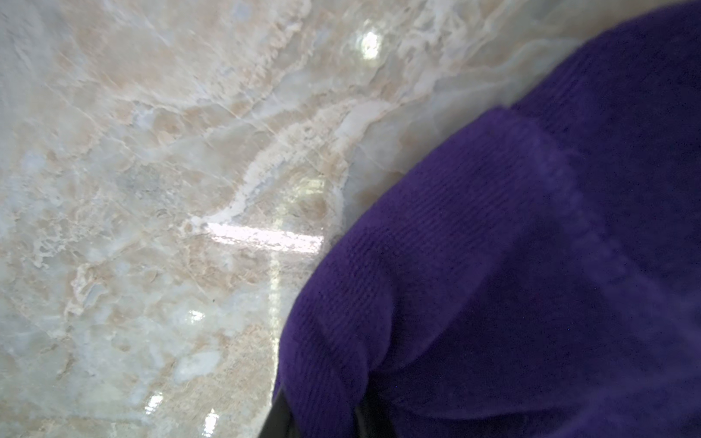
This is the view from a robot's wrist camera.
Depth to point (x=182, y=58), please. 9.4 cm
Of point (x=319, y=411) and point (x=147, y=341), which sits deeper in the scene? Point (x=147, y=341)
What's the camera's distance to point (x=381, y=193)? 10.1 cm
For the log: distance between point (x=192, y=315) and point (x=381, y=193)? 10.4 cm
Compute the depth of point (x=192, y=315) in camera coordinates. 13.3 cm
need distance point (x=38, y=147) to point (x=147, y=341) 9.5 cm
